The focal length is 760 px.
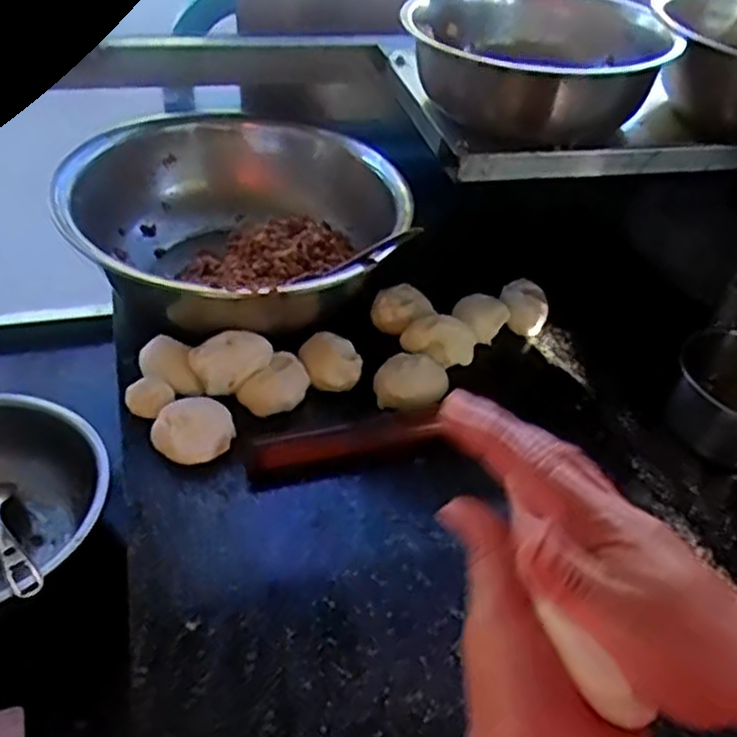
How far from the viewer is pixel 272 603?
22.35 inches

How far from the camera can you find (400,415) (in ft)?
2.367

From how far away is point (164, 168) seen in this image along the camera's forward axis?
85.2 centimetres

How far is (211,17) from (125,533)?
0.610 m

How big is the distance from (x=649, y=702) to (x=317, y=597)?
1.083 ft

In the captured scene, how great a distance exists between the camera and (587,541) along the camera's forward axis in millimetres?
293

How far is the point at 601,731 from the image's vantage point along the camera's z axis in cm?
30.0

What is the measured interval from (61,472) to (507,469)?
0.627m

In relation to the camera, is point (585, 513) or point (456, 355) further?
point (456, 355)

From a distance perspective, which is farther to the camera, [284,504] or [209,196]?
[209,196]

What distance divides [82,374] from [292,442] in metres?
0.391

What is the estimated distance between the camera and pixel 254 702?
510 mm

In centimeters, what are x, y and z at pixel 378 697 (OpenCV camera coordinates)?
(0.7, 22.9, 52.7)

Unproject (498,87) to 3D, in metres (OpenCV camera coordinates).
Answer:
(0.119, -0.257, 0.693)

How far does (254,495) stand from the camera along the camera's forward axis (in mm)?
647

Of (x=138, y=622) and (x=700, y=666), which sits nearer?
(x=700, y=666)

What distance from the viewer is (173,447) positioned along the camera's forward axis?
0.639 metres

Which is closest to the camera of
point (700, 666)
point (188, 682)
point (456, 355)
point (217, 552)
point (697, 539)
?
point (700, 666)

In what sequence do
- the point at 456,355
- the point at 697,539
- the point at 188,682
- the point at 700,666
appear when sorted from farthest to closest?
the point at 456,355 → the point at 697,539 → the point at 188,682 → the point at 700,666

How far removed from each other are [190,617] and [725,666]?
38.3cm

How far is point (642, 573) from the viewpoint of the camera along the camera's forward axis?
0.278 meters

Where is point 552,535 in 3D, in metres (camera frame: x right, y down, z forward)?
(0.069, 0.063, 0.286)

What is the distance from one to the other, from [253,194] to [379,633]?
1.722 feet
